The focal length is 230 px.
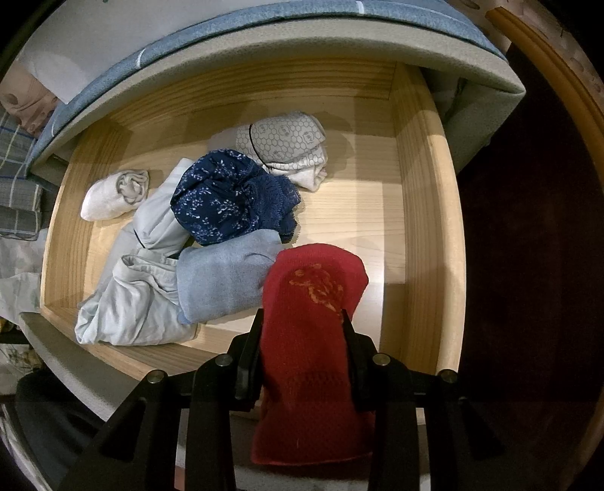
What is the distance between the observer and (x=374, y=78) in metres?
0.180

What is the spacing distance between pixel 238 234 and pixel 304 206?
6.4cm

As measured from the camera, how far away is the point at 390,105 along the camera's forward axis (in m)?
0.198

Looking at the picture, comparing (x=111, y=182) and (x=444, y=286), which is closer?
(x=444, y=286)

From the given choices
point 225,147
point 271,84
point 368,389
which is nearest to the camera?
point 368,389

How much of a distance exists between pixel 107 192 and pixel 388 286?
0.940ft

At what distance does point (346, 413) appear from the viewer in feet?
0.203

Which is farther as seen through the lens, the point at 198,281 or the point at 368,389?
the point at 198,281

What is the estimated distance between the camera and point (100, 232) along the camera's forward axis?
22.5cm

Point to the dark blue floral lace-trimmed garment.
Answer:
[230, 195]

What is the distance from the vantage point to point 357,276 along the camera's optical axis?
0.421 ft

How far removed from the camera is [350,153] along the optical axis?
0.642ft

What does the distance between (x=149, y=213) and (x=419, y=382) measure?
0.206m

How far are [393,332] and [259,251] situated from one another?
11.9cm

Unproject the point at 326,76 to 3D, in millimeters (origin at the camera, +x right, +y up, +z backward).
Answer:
(28, 190, -193)

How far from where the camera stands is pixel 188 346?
18.7 centimetres

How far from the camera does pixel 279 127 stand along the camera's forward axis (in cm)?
15.6

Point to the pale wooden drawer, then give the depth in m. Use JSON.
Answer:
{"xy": [427, 212], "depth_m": 0.131}

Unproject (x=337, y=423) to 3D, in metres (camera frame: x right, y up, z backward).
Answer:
(0.011, -0.052, -0.058)
